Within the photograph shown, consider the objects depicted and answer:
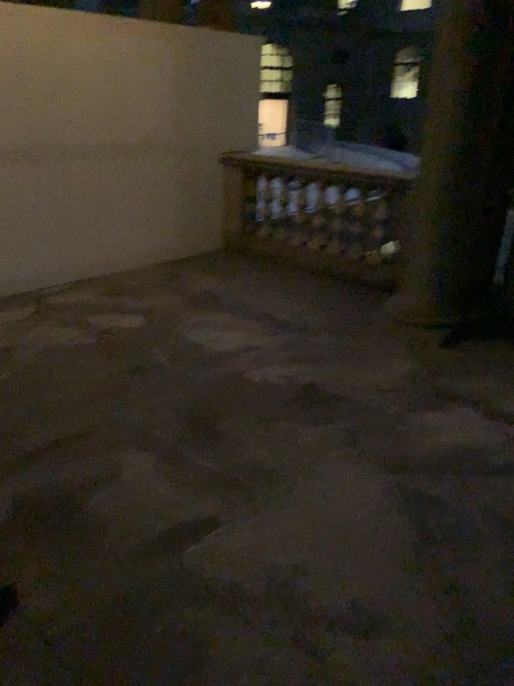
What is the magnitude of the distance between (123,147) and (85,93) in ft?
1.68

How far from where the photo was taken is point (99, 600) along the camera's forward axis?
6.13 ft

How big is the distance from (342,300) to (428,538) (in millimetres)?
2658

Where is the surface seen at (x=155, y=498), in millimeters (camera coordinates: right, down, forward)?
(-418, 676, 2357)

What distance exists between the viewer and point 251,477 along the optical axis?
252cm

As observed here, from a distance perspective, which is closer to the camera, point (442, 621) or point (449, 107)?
point (442, 621)

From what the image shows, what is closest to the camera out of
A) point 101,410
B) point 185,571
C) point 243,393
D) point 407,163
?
point 185,571

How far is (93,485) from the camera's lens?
242cm

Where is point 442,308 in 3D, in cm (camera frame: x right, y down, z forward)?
(135, -20, 413)

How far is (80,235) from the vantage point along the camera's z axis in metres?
4.90

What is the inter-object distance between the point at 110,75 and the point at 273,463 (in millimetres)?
3656

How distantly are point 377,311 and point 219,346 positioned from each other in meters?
1.36

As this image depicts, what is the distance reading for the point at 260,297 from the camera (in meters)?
4.69

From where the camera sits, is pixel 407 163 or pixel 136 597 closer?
pixel 136 597

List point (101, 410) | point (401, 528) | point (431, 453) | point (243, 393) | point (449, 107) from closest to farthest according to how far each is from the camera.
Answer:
point (401, 528), point (431, 453), point (101, 410), point (243, 393), point (449, 107)

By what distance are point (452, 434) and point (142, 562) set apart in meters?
1.68

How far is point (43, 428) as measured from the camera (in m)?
2.81

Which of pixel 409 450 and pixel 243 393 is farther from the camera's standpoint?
pixel 243 393

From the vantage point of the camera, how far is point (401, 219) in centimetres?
393

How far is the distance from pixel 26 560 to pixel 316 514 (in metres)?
1.10

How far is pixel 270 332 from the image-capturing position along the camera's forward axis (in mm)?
4035

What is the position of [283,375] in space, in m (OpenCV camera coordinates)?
(0.17, 0.24, 3.45)

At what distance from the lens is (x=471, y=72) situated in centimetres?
344
